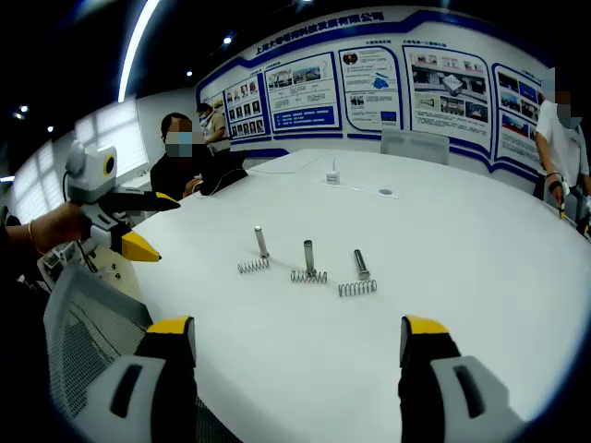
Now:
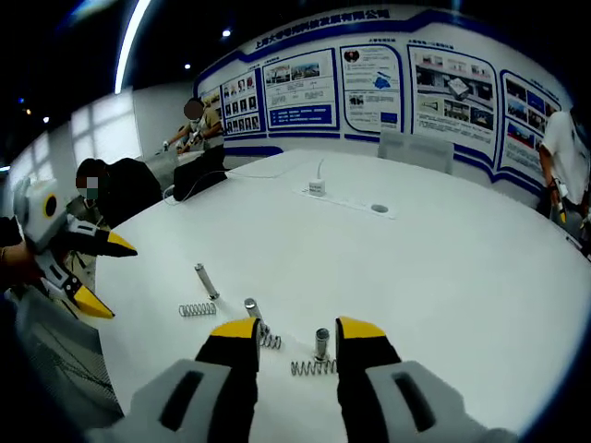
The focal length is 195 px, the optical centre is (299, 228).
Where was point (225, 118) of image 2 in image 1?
[230, 123]
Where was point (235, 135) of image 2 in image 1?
[241, 138]
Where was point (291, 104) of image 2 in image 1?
[294, 107]
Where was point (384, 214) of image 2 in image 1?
[390, 195]
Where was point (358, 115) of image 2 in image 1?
[360, 115]
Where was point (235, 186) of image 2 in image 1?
[257, 181]
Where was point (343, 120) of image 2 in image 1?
[345, 120]
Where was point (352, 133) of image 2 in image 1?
[354, 132]
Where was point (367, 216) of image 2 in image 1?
[377, 197]
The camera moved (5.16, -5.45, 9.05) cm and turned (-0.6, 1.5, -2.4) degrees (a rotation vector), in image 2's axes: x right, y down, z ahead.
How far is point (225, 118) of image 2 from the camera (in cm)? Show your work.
Match in image 1: (230, 123)
Lens distortion: too large to triangulate
Depth by eye ≈ 316.4 cm
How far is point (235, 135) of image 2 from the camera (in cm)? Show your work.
Match in image 1: (241, 138)
Lens distortion: too large to triangulate
Depth by eye ≈ 323.8 cm
